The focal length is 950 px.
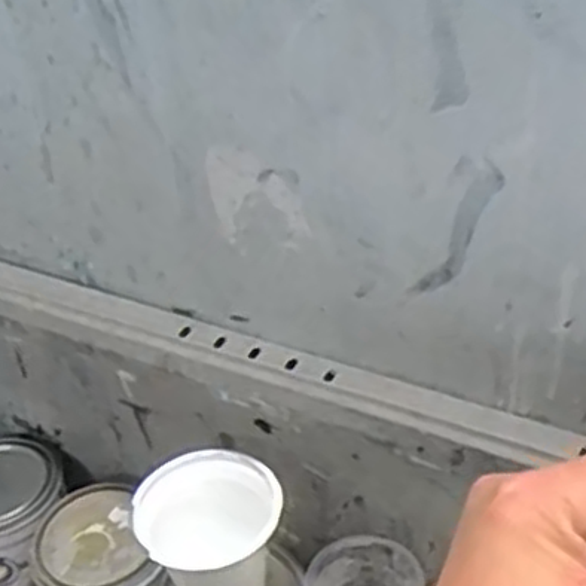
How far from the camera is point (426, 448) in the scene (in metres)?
0.517

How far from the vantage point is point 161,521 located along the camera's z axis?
0.596 metres

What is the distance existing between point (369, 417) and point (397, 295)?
7.0 cm

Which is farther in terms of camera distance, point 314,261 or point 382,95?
point 314,261

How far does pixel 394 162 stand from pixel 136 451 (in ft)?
1.275

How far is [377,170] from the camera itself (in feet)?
1.523

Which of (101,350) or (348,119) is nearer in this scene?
(348,119)

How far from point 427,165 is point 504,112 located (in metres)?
0.047

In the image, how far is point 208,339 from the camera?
588mm

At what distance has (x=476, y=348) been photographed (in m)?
0.499

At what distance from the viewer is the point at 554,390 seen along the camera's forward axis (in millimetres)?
487

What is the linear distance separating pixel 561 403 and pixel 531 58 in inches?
7.16

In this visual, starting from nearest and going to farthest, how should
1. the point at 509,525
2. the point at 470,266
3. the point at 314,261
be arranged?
the point at 509,525 < the point at 470,266 < the point at 314,261

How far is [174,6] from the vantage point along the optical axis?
47.2cm

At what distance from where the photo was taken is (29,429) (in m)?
0.809

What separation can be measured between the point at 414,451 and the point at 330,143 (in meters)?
0.176

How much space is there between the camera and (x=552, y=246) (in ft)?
1.444

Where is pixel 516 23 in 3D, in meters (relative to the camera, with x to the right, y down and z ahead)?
(0.089, -0.108, 0.390)

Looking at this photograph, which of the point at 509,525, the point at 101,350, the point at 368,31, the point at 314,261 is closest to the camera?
the point at 509,525

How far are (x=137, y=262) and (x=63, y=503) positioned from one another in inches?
9.47

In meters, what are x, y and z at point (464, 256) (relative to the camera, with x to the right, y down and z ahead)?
(0.084, -0.018, 0.469)

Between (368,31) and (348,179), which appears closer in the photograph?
(368,31)

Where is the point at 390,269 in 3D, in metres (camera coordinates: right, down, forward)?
(0.051, -0.012, 0.499)
